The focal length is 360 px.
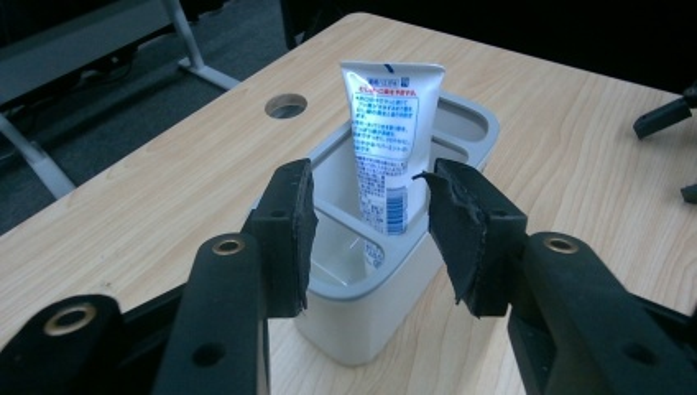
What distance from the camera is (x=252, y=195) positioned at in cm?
33.2

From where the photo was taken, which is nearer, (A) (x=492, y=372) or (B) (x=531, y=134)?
(A) (x=492, y=372)

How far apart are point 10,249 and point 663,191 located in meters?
0.569

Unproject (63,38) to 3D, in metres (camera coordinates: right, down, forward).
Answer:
(-1.051, -0.586, 1.303)

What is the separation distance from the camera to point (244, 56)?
1807mm

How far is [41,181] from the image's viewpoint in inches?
51.04

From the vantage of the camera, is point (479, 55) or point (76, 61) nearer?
point (479, 55)

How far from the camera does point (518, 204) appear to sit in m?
0.306

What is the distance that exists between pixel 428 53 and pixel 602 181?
0.267m

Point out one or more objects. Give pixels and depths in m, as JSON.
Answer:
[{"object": "single pale grey plastic organizer", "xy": [362, 318], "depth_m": 0.166}]

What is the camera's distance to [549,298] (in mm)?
63

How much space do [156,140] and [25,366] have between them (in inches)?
15.48

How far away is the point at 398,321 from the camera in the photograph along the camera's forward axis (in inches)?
9.06

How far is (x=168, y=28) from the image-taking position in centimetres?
176.0

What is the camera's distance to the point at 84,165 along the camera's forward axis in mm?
1346

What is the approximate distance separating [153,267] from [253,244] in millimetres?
259

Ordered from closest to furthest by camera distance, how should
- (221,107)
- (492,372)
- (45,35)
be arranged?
(492,372)
(221,107)
(45,35)

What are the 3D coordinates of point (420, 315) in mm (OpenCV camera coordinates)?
(50, 82, 250)
